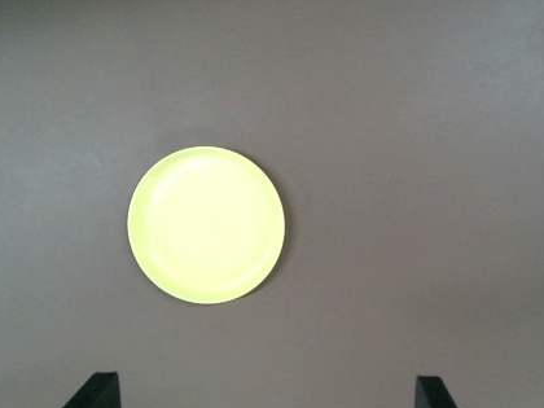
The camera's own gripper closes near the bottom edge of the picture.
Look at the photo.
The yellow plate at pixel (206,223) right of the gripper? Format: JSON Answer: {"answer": false}
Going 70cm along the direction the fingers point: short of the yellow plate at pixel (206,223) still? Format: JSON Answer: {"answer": false}
